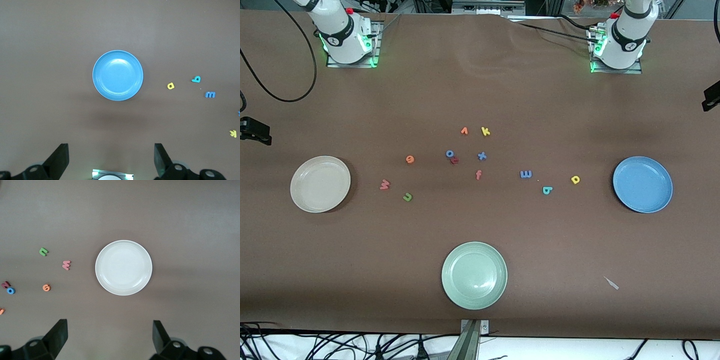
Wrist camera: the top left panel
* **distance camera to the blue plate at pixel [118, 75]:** 58.5 cm.
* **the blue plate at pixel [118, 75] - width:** 19.9 cm.
